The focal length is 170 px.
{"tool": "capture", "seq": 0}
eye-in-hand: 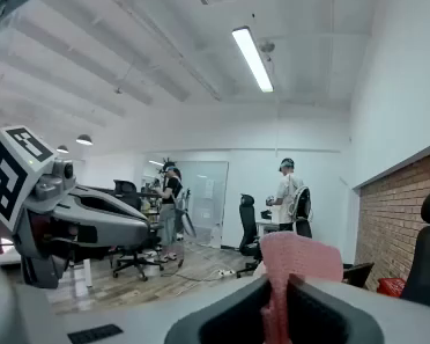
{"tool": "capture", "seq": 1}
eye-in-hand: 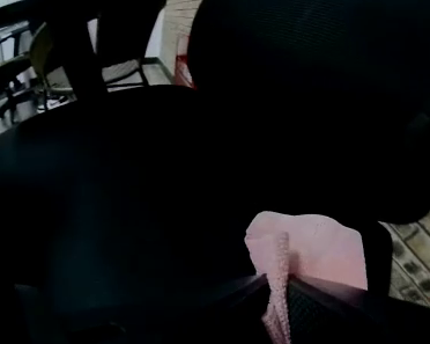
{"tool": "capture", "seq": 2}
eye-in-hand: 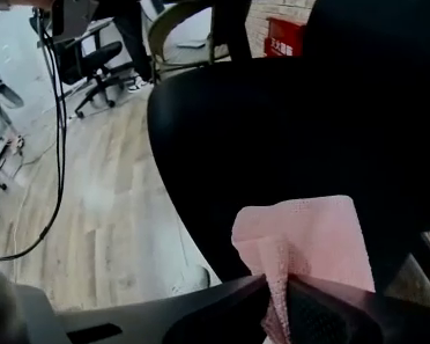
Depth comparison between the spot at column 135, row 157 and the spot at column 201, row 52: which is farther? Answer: The more distant is the spot at column 135, row 157.
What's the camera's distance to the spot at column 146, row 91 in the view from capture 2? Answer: Around 1.63 metres.
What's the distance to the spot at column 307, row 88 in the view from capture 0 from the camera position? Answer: Its depth is about 2.93 metres.
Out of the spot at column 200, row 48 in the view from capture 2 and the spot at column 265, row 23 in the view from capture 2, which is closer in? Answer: The closer one is the spot at column 200, row 48 in the view from capture 2.
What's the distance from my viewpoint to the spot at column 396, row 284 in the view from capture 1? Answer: Its depth is about 0.22 metres.
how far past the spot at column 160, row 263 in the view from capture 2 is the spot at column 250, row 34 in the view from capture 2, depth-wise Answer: Around 0.82 metres, I think.
